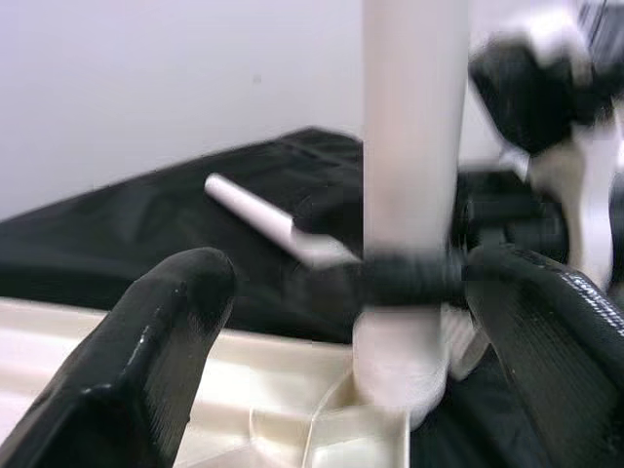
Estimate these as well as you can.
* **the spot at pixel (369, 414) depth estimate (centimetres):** 22
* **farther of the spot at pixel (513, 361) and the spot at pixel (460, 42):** spot at pixel (460, 42)
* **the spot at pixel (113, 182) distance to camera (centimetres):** 49
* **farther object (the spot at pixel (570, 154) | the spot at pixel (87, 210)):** spot at pixel (87, 210)
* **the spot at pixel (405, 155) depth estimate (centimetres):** 14
